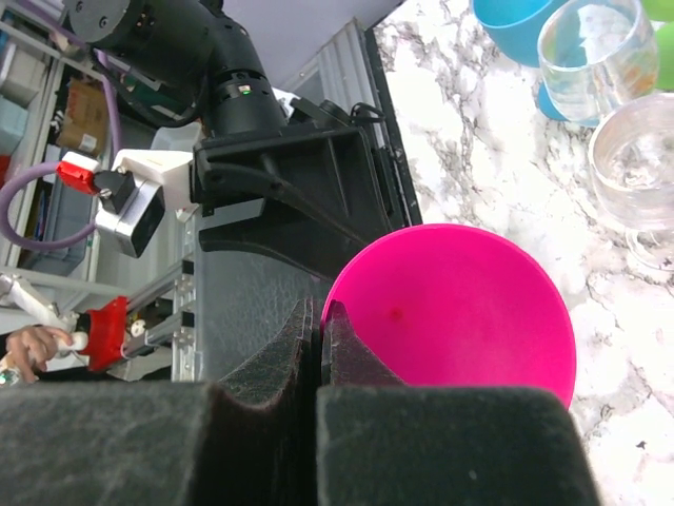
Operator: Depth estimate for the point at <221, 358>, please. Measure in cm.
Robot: I'd estimate 74.5 centimetres.
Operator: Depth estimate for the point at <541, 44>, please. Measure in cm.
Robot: I'd estimate 27.9 centimetres.
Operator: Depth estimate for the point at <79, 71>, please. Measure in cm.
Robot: I'd estimate 222.4 centimetres.
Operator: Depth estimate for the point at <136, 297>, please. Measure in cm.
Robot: I'd estimate 99.6 centimetres.
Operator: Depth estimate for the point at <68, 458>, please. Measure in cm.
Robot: I'd estimate 3.0 centimetres.
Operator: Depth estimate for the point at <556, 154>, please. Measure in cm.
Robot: I'd estimate 43.4 centimetres.
